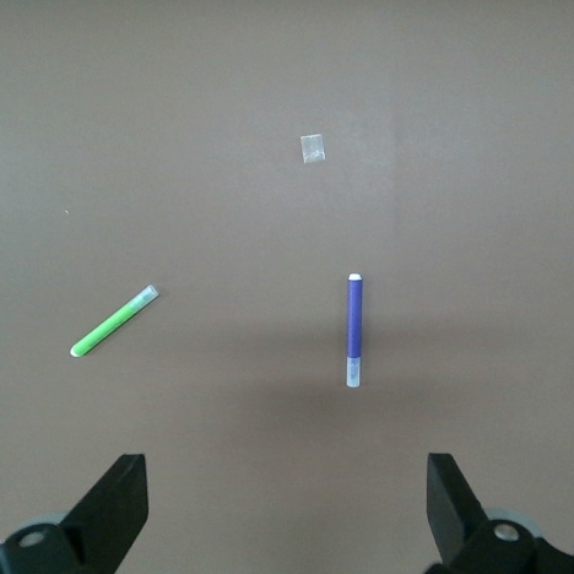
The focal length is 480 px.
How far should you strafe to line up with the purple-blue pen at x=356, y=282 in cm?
From here, 5.4 centimetres to the right.
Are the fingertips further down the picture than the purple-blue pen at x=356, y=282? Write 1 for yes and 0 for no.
1.
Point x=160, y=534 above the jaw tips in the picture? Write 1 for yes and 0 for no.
0.
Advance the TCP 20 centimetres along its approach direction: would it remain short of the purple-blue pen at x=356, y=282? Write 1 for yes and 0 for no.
1
